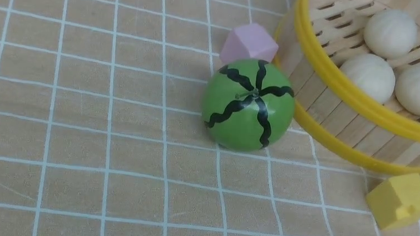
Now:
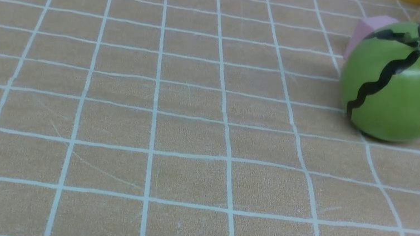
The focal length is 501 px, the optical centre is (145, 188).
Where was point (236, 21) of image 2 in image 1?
[132, 13]
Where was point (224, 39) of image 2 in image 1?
[118, 35]
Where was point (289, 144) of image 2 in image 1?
[157, 153]
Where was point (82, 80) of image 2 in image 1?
out of view
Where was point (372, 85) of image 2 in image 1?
[219, 116]
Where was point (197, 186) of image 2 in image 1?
[79, 196]
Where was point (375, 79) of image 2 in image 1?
[221, 112]
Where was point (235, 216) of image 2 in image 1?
[106, 222]
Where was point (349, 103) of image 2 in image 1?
[205, 121]
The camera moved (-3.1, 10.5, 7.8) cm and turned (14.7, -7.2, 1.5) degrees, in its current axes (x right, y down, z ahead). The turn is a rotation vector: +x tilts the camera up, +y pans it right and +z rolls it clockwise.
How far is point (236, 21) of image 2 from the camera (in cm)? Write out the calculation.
Same point in image 1: (132, 13)
Lens distortion: small
Without the rotation = (132, 13) rotated by (-14.7, 7.2, -1.5) degrees = (192, 147)
Shift in y = 147 - 21 = 126 px
Pixels from centre = 147 - 188 = -41 px
Depth = (focal length × move down - pixels from centre × move ahead) / shift = (501 × 10.5 - (-41) × 7.8) / 126 = (5260.5 - (-319.8)) / 126 = 5580.3 / 126 = 44.3 cm
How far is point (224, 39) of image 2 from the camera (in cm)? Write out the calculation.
Same point in image 1: (118, 35)
Lens distortion: small
Without the rotation = (118, 35) rotated by (-14.7, 7.2, -1.5) degrees = (179, 168)
Shift in y = 168 - 39 = 129 px
Pixels from centre = 168 - 188 = -20 px
Depth = (focal length × move down - pixels from centre × move ahead) / shift = (501 × 10.5 - (-20) × 7.8) / 129 = (5260.5 - (-156)) / 129 = 5416.5 / 129 = 42.0 cm
